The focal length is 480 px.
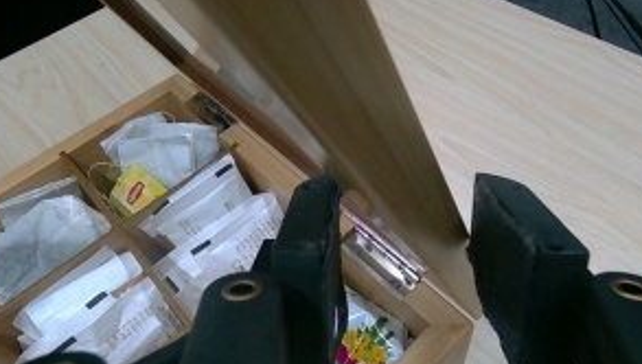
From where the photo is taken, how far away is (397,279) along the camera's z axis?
0.647 feet

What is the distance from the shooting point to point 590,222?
0.908ft

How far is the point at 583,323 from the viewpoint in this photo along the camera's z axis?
0.214ft

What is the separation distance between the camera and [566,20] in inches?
52.76

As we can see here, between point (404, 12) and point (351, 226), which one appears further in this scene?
point (404, 12)

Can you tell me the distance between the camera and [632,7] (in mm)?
1334

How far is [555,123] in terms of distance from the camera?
328mm

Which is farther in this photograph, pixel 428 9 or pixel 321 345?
pixel 428 9

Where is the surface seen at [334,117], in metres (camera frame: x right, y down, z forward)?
(0.002, -0.008, 0.061)

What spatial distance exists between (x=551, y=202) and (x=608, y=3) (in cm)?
140.9

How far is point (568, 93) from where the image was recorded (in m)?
0.343

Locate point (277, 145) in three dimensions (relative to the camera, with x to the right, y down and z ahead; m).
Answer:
(-0.022, -0.019, 0.250)

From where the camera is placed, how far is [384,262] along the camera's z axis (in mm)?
203

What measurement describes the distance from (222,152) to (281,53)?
0.731 feet

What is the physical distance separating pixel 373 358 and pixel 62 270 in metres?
0.146

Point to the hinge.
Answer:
(384,251)

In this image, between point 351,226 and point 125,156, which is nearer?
point 351,226

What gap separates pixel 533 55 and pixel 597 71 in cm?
5.0
